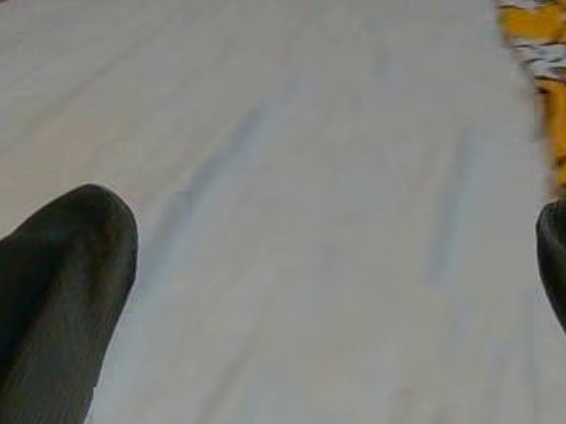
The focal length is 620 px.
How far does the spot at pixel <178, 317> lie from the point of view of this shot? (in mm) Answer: 357 millimetres
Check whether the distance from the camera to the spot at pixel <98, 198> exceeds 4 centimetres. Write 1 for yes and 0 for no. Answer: 1
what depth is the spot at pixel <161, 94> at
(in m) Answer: 0.625 metres
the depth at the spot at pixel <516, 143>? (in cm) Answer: 51.4 centimetres
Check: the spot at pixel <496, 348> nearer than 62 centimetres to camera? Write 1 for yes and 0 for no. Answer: 1
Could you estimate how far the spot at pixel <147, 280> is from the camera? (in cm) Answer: 38.4 centimetres
